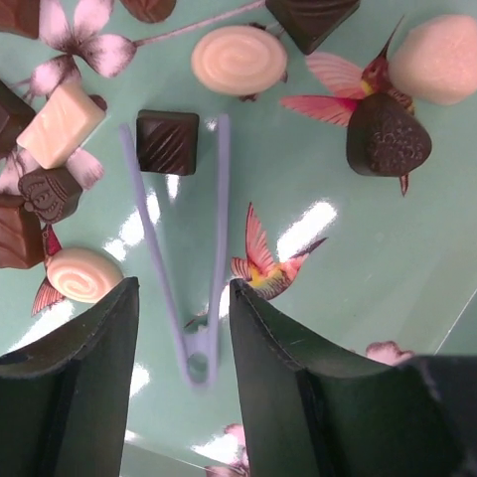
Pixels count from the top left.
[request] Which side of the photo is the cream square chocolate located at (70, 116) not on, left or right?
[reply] right
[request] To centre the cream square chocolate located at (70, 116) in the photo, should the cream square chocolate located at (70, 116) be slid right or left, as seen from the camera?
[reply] right
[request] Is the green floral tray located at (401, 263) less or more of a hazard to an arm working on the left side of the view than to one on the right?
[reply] less
